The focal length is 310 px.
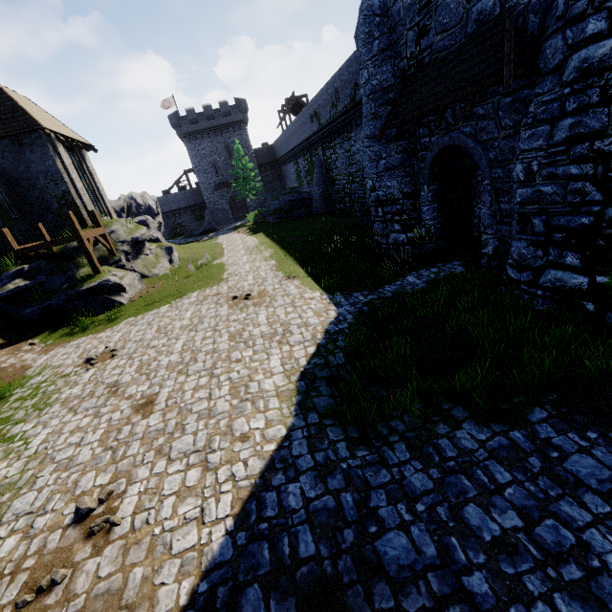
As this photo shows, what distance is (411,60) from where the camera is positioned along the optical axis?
34.9 feet

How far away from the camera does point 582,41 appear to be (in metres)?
5.53

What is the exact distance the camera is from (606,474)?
391 centimetres

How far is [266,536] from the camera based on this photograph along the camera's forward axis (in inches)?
153

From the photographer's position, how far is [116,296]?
16078mm

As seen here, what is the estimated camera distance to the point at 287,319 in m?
9.72

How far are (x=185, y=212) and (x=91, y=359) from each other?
48.9m

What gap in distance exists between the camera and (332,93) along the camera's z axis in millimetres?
23484

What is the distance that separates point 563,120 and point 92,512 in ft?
35.9

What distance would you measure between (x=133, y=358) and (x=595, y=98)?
41.6 feet

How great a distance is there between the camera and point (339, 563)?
3.54 meters

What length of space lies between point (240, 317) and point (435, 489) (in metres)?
7.89

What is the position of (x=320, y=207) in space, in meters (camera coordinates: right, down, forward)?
(1.61, -10.66, 33.28)

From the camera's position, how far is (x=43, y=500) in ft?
17.1

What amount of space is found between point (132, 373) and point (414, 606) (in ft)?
27.6

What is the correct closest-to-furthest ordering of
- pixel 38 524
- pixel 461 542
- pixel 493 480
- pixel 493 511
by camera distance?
pixel 461 542, pixel 493 511, pixel 493 480, pixel 38 524

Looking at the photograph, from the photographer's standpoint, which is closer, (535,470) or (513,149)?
(535,470)

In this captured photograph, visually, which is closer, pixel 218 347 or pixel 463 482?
pixel 463 482

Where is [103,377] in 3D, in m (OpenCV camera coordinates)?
(-5.95, 2.10, 9.00)

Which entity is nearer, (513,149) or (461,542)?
(461,542)

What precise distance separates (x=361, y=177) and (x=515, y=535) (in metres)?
20.8

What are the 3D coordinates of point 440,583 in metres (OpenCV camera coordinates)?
(1.41, 2.92, 3.21)

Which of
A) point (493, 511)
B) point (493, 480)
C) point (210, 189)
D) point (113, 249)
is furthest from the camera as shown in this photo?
point (210, 189)
